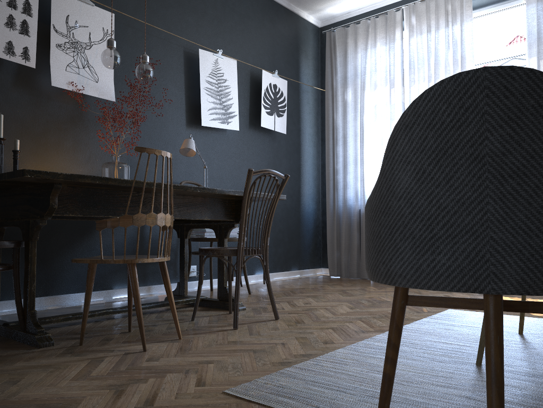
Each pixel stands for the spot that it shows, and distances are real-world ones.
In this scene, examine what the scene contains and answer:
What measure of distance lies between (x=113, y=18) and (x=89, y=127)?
31.9 inches

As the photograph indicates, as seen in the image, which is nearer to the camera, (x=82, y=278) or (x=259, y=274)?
(x=82, y=278)

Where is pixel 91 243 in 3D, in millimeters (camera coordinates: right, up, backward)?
(-1262, -224, -3297)

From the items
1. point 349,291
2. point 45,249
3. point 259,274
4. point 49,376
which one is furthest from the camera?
point 259,274

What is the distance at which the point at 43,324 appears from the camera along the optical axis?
7.63ft

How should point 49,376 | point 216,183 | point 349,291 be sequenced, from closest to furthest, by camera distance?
1. point 49,376
2. point 349,291
3. point 216,183

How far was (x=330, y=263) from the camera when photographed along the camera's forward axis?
5218 mm

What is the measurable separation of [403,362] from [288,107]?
378 centimetres

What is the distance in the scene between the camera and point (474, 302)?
1182 millimetres

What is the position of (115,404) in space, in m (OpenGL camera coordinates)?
(-0.44, -0.54, -1.33)

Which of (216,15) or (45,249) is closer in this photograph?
(45,249)

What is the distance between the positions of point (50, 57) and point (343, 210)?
3208 mm

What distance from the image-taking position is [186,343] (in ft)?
6.77

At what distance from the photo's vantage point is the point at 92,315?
99.3 inches

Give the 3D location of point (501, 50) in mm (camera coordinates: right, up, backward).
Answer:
(2208, 1542, -4516)

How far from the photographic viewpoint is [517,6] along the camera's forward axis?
446 cm

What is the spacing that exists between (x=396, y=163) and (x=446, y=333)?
1.43 metres

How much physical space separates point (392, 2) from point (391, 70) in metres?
0.83

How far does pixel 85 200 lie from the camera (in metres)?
2.21

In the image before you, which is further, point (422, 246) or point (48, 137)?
point (48, 137)

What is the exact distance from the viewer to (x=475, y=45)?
4.70m

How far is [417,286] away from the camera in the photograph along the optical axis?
41.7 inches

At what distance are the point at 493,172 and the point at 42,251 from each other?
9.37 feet
